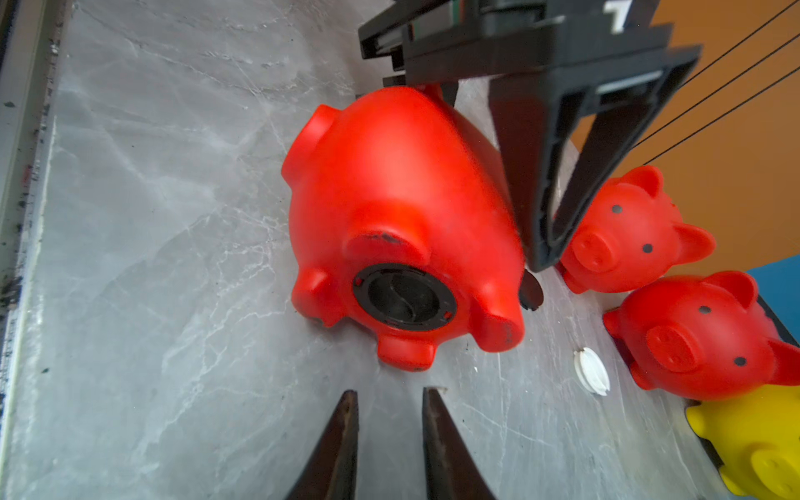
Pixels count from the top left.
Give the along-axis distance from the fingertip plane to the red piggy bank at (696, 330). Use cm. Roughly is fine. Along the gripper's pointing direction, the red piggy bank at (696, 330) lies ahead of the fingertips by 11 cm.
Could you tell me how far to the left or right the red piggy bank at (696, 330) is from the fingers (cm)? Roughly is fine. Measured left/right from the fingertips, the red piggy bank at (696, 330) sits 25 cm right.
